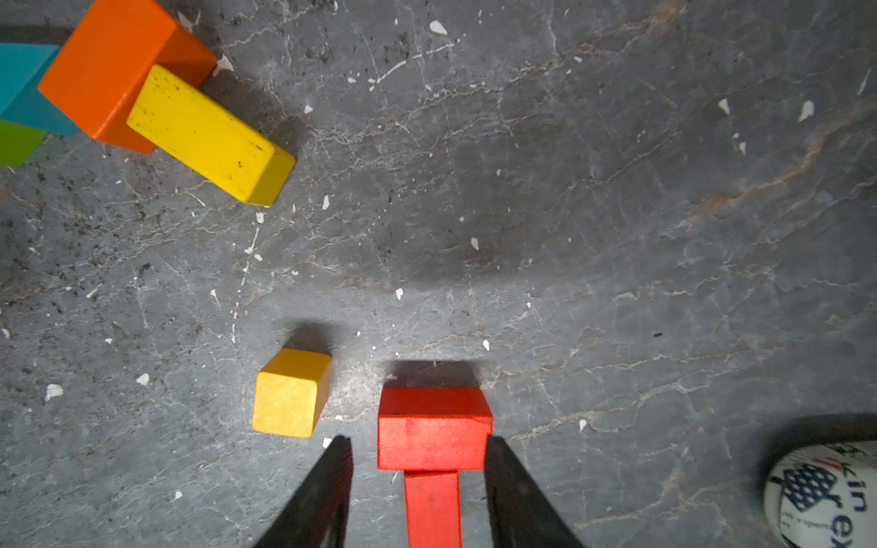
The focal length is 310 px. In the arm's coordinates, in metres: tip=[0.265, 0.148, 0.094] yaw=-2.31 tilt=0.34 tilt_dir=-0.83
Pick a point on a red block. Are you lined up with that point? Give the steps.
Red block: pixel (434, 423)
Spot straight below the gripper: (423, 347)
Gap right in the picture ≈ 0.006 m
Gap up in the picture ≈ -0.029 m
Picture right, in the arm's axes = (cos(yaw), sin(yaw)) = (cos(-2.31), sin(-2.31)) = (-0.674, -0.739)
Picture up, in the arm's axes = (-sin(yaw), cos(yaw)) = (0.739, -0.674)
Move = gap right × picture right + gap up × picture up = 0.006 × (-0.674, -0.739) + (-0.029) × (0.739, -0.674) = (-0.025, 0.015) m
Target = tip + move = (0.265, 0.148) + (-0.025, 0.015) = (0.240, 0.163) m
Length of the move = √((-0.025)² + 0.015²) = 0.029 m
Lined up (within 0.02 m)? 0.029 ≥ 0.02, so no
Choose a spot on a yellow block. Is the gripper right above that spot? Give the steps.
Yellow block: pixel (175, 117)
Spot straight below the gripper: (423, 347)
Gap right in the picture ≈ -0.108 m
Gap up in the picture ≈ 0.108 m
Picture right, in the arm's axes = (cos(yaw), sin(yaw)) = (cos(-2.31), sin(-2.31)) = (-0.674, -0.739)
Picture up, in the arm's axes = (-sin(yaw), cos(yaw)) = (0.739, -0.674)
Move = gap right × picture right + gap up × picture up = -0.108 × (-0.674, -0.739) + 0.108 × (0.739, -0.674) = (0.153, 0.007) m
Target = tip + move = (0.265, 0.148) + (0.153, 0.007) = (0.418, 0.155) m
Length of the move = √(0.153² + 0.007²) = 0.153 m
Lined up (within 0.02 m)? 0.153 ≥ 0.02, so no
